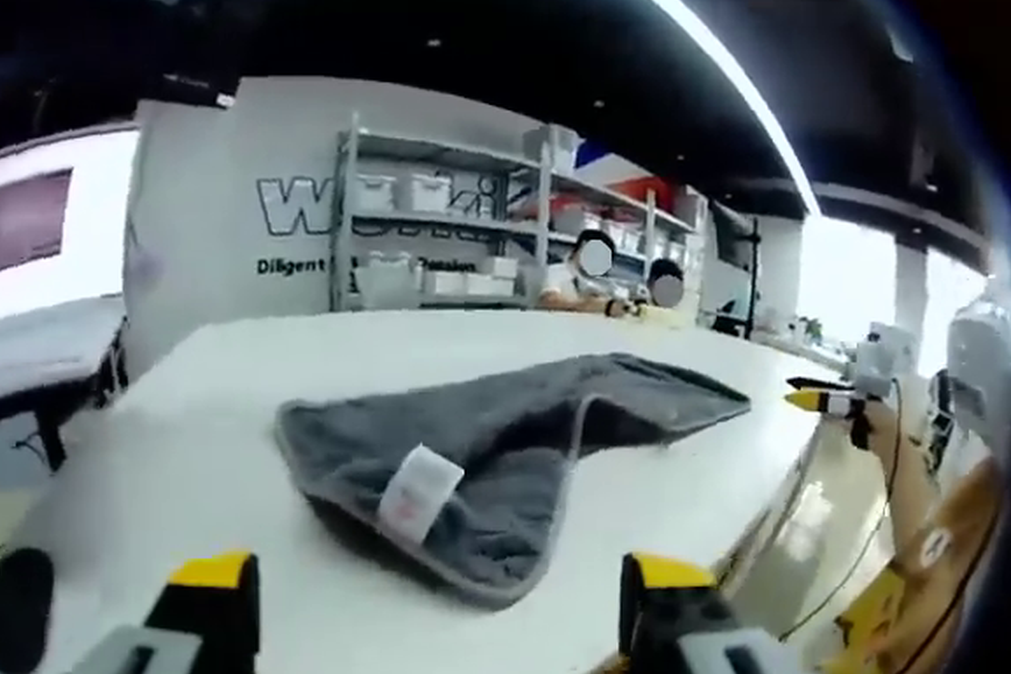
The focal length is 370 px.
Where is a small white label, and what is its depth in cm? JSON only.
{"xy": [426, 478], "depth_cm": 18.6}
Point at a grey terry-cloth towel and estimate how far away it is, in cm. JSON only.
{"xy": [517, 429], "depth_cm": 32.5}
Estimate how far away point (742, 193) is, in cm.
371.7
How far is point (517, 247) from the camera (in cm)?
321.6
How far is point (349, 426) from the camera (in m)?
0.324
